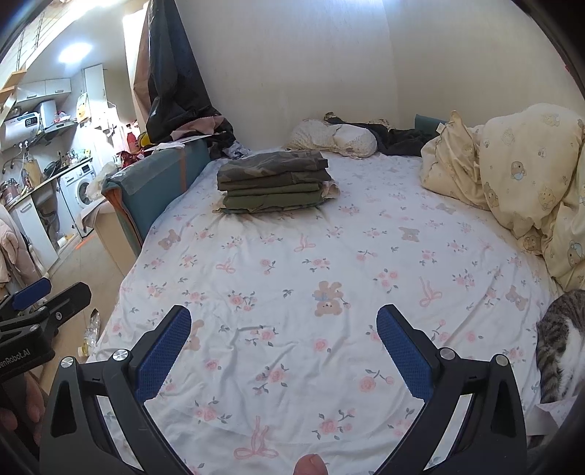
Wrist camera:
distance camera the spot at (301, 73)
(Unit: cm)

128.7 centimetres

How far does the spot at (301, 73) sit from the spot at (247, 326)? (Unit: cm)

167.4 centimetres

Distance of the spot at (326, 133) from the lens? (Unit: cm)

120.3 centimetres

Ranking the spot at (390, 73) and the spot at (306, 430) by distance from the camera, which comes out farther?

the spot at (390, 73)

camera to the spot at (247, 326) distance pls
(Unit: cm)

32.0 centimetres

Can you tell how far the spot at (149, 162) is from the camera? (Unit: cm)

59.2 centimetres

